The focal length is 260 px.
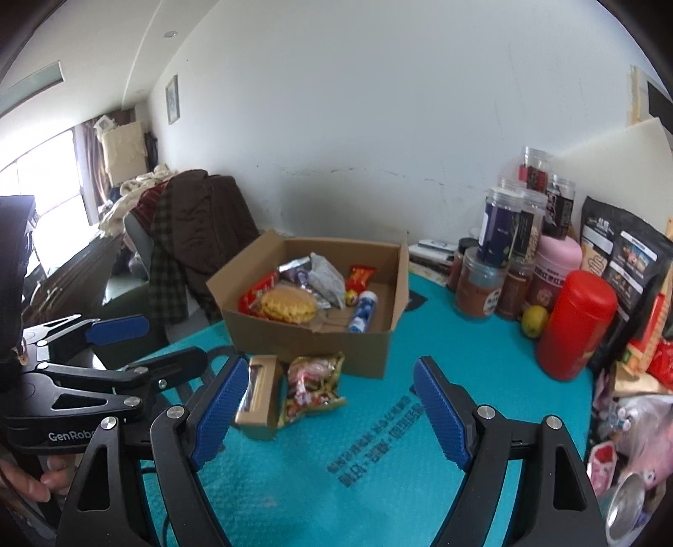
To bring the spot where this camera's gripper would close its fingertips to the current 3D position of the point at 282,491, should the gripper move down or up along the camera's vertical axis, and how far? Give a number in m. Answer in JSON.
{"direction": "down", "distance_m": 0.175}

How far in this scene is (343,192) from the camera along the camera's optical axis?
75.0cm

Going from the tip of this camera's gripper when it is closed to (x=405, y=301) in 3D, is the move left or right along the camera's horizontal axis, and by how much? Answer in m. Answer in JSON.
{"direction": "right", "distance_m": 0.078}

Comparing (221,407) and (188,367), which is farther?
(188,367)

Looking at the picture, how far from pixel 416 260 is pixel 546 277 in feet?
1.021

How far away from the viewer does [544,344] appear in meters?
0.297

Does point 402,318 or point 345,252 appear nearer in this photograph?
point 402,318

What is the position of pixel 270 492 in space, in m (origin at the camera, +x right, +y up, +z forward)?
(-0.064, -0.214, 0.201)

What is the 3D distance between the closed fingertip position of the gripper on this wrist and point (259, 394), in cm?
18.0

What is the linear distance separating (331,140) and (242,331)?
616 millimetres

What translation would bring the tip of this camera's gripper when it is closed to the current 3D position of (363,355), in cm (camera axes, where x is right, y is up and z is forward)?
(3.6, -4.6, 17.6)

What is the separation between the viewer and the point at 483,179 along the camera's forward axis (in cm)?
46.0

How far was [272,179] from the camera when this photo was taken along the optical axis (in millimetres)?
947

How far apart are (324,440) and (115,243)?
1.135m

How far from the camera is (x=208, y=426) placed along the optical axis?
7.1cm

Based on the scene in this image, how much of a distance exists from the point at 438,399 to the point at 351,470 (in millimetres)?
204

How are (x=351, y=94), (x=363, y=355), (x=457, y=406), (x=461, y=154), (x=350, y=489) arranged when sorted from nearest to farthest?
(x=457, y=406) < (x=350, y=489) < (x=363, y=355) < (x=461, y=154) < (x=351, y=94)

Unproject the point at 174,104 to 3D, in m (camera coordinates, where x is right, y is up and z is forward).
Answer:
(-1.165, 1.343, 1.285)

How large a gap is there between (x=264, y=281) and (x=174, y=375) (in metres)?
0.324

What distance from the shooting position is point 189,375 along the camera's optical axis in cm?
12.3

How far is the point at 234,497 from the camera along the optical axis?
19.2 centimetres

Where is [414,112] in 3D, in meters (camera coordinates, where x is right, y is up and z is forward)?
(0.192, 0.410, 0.486)

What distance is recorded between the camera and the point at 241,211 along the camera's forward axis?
2.934 ft

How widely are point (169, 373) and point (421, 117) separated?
644 mm

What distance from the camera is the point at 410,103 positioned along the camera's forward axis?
0.480 m

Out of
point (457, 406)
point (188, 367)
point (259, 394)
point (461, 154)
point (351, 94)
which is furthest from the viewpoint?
point (351, 94)

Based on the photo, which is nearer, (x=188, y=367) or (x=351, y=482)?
(x=188, y=367)
